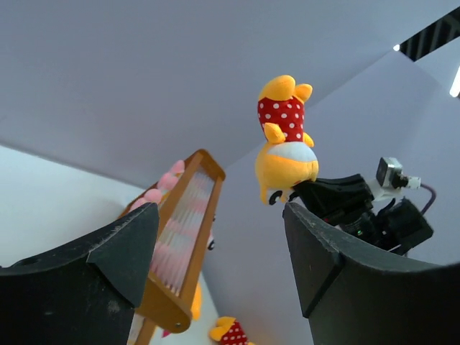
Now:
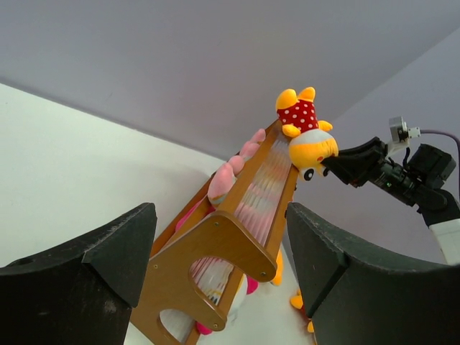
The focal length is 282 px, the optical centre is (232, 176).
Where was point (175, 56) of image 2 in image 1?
[89, 80]
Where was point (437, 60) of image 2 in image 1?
[333, 106]
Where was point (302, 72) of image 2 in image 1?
[222, 106]
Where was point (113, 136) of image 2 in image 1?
[7, 162]
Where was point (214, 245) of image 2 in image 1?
hidden
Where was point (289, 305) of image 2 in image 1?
[208, 338]
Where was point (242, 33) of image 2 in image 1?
[163, 65]
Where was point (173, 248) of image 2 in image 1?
hidden
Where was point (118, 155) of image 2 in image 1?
[12, 185]
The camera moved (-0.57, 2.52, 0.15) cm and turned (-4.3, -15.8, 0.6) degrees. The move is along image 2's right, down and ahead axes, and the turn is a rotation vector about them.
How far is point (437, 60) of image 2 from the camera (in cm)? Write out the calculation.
Match in image 1: (333, 106)
Lens distortion: small
Corrected for the turn = (333, 106) rotated by (4.3, 15.8, -0.6) degrees = (436, 68)
Parallax in y = 68 − 60 = 8 px, too small to triangulate
Depth by eye ≈ 81.1 cm
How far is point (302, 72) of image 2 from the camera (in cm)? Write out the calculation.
Match in image 1: (222, 106)
Lens distortion: small
Corrected for the turn = (222, 106) rotated by (4.3, 15.8, -0.6) degrees = (301, 80)
Parallax in y = 80 − 72 = 8 px, too small to triangulate
Depth by eye ≈ 78.0 cm
